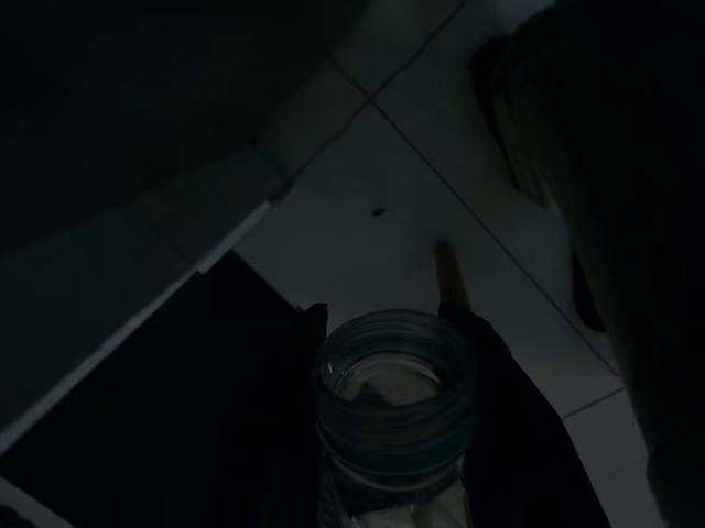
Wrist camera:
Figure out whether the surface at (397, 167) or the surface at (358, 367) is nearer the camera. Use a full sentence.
Looking at the surface at (358, 367) and the surface at (397, 167), the camera sits closer to the surface at (358, 367).

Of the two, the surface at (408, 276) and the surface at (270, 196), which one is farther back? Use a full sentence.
Ranking the surface at (408, 276) and the surface at (270, 196) by depth, the farther comes out as the surface at (408, 276).

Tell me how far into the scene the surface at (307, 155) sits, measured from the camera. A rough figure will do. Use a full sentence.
Looking through the camera, the surface at (307, 155) is about 616 millimetres away.

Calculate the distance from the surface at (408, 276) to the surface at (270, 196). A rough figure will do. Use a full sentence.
In the real scene, the surface at (408, 276) and the surface at (270, 196) are separated by 236 millimetres, point to point.

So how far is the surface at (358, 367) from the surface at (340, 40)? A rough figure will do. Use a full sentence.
In the real scene, the surface at (358, 367) and the surface at (340, 40) are separated by 537 millimetres, point to point.

